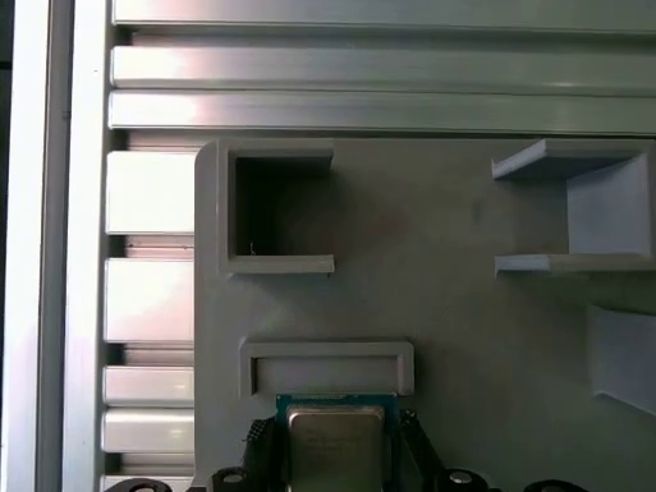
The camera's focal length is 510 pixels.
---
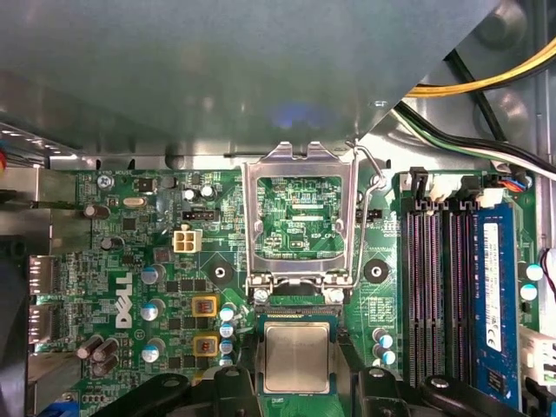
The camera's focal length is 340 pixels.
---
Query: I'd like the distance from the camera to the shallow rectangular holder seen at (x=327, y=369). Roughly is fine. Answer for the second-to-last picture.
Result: 171 mm
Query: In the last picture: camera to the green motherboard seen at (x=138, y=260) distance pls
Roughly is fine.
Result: 166 mm
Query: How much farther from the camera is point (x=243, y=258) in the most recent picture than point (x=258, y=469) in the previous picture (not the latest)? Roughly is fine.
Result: 50 mm
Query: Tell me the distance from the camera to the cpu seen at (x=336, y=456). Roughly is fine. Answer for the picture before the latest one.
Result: 149 mm
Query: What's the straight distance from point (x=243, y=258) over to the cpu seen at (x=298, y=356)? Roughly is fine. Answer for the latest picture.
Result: 52 mm
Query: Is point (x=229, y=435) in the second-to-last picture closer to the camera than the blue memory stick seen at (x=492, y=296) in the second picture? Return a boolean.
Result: false
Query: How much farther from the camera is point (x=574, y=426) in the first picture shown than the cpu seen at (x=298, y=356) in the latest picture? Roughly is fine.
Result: 27 mm
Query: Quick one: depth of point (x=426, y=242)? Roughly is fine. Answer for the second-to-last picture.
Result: 183 mm
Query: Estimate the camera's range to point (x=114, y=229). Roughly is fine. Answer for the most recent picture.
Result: 167 mm
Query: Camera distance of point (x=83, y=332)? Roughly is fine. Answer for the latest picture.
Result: 165 mm
